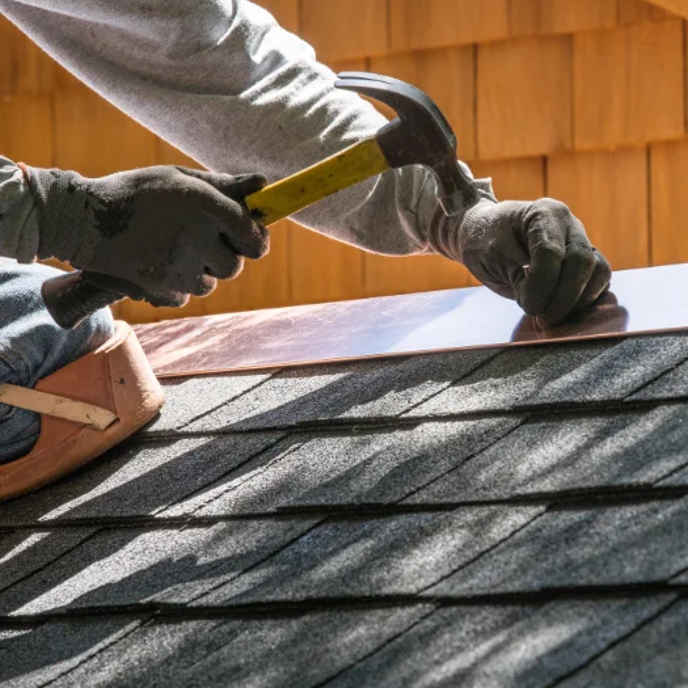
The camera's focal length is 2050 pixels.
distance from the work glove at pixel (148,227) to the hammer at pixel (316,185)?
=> 0.13 meters
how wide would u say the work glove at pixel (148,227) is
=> 0.10 meters
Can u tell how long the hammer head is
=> 0.13 meters
